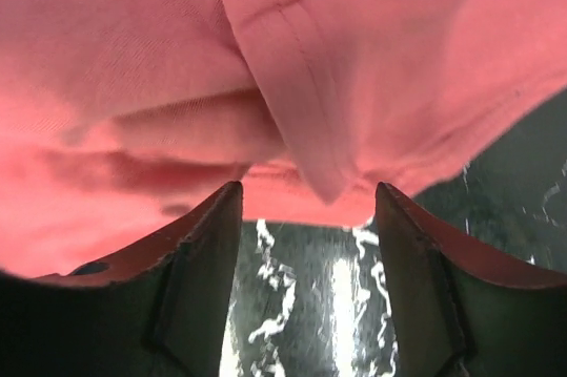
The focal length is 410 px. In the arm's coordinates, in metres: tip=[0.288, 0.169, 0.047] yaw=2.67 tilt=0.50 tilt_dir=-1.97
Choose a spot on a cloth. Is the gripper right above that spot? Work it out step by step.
Cloth: at (314, 43)
Spot straight below the gripper: (309, 179)
Gap right in the picture ≈ 0.002 m
Gap up in the picture ≈ 0.051 m
Picture right, in the arm's axes = (cos(yaw), sin(yaw)) = (cos(2.67), sin(2.67)) = (-0.891, 0.454)
Picture up, in the arm's axes = (-sin(yaw), cos(yaw)) = (-0.454, -0.891)
Move = gap right × picture right + gap up × picture up = 0.002 × (-0.891, 0.454) + 0.051 × (-0.454, -0.891) = (-0.025, -0.045) m
New position = tip + move = (0.288, 0.169) + (-0.025, -0.045) = (0.263, 0.124) m
Distance to move = √((-0.025)² + (-0.045)²) = 0.051 m
Lined up (within 0.02 m)? 0.051 ≥ 0.02, so no
